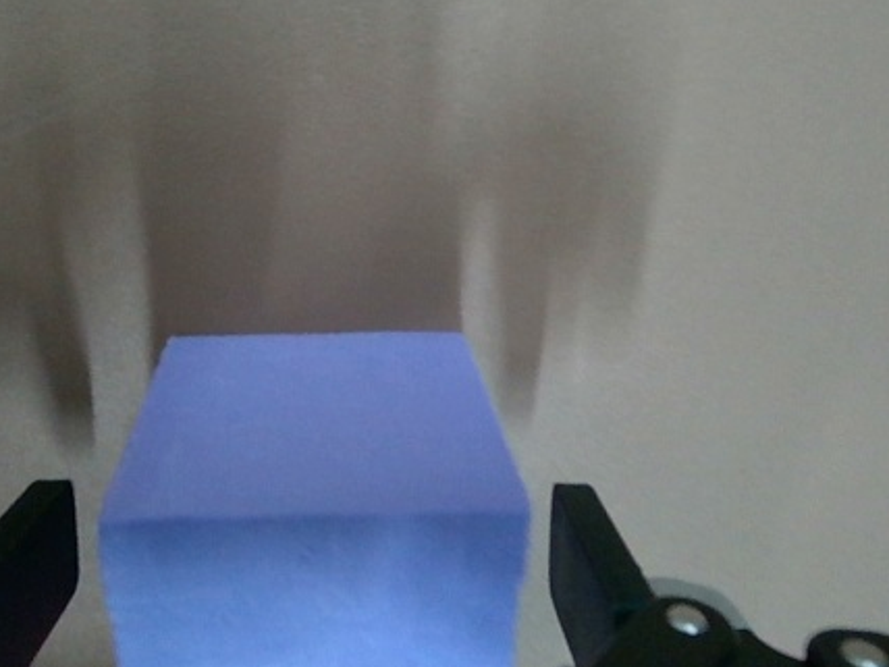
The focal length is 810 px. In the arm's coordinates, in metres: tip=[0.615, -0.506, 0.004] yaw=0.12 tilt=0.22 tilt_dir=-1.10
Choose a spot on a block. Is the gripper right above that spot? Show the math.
Block: pixel (312, 526)
Spot straight below the gripper: (312, 499)
Gap right in the image ≈ 0.001 m
Gap up in the image ≈ 0.039 m (measured parallel to the ground, though from here the point appears below the landing spot)
Image right, in the arm's axes = (cos(yaw), sin(yaw)) = (cos(0.12), sin(0.12)) = (0.993, 0.120)
Image up, in the arm's axes = (-sin(yaw), cos(yaw)) = (-0.120, 0.993)
Move = gap right × image right + gap up × image up = 0.001 × (0.993, 0.120) + 0.039 × (-0.120, 0.993) = (-0.004, 0.039) m
Goal = tip + move = (0.615, -0.506) + (-0.004, 0.039) = (0.611, -0.467) m
Length of the move = √((-0.004)² + 0.039²) = 0.039 m
Lined up (within 0.02 m)? 0.039 ≥ 0.02, so no
